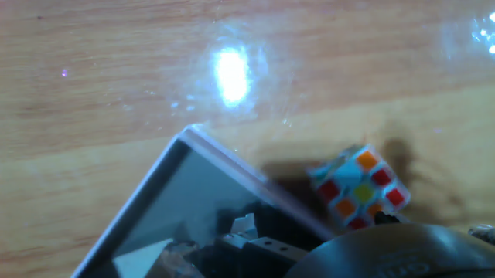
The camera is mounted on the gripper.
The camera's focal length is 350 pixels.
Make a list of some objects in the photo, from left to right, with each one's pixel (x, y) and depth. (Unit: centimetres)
glossy gray rectangular box: [130, 229], 32.5 cm
rubik's cube: [357, 184], 27.5 cm

